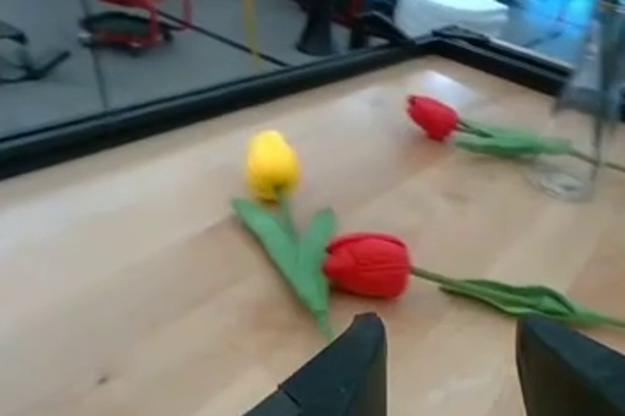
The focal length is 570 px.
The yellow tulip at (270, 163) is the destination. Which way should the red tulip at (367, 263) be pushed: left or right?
Left.
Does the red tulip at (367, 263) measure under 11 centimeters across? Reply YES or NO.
YES.
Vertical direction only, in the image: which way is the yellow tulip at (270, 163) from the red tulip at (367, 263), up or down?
Up.
